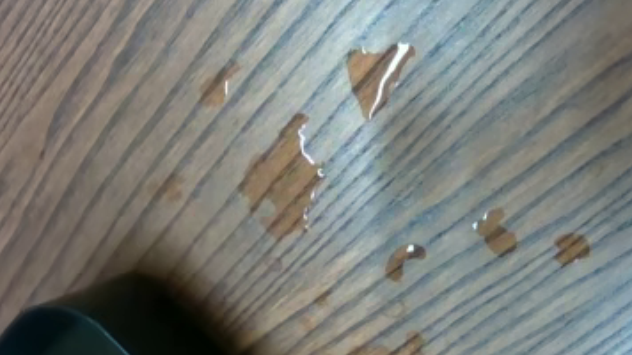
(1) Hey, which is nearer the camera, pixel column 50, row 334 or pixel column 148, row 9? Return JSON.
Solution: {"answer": "pixel column 148, row 9"}
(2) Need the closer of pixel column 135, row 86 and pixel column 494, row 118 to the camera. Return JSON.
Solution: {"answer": "pixel column 494, row 118"}
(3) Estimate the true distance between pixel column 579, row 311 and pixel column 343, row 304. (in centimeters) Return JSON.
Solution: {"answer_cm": 8.6}
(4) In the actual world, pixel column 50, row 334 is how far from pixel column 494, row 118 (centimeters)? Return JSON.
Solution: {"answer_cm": 19.9}
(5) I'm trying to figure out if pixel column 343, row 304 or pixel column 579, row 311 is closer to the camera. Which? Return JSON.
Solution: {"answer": "pixel column 579, row 311"}
